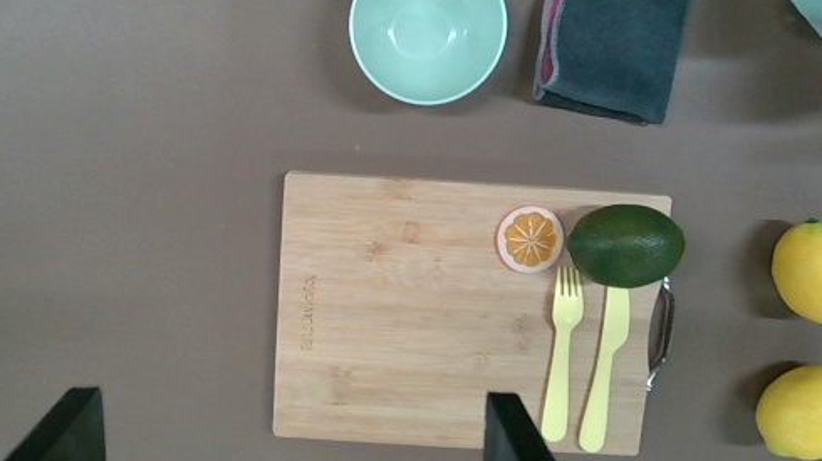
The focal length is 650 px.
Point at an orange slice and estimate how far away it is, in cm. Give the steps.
Location: (530, 240)
Edges: (530, 207), (530, 272)
Apparent size = 272 - 207 = 65 px
Actual size: about 5.6 cm
Distance = focal length * actual size / apparent size = 650 * 5.6 / 65 = 56.0 cm
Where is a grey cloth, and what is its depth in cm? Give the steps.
Location: (619, 2)
Edges: (546, 13), (680, 42)
Apparent size = sqrt((680 - 546)^2 + (42 - 13)^2) = 137 px
Actual size: about 11.4 cm
Distance = focal length * actual size / apparent size = 650 * 11.4 / 137 = 54.1 cm
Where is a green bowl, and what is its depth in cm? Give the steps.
Location: (426, 10)
Edges: (349, 25), (505, 25)
Apparent size = 505 - 349 = 156 px
Actual size: about 11.9 cm
Distance = focal length * actual size / apparent size = 650 * 11.9 / 156 = 49.6 cm
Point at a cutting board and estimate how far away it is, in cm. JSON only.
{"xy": [408, 321], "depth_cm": 56.2}
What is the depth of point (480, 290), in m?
0.558
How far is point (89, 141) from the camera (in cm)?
56.0
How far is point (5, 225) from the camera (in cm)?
57.0
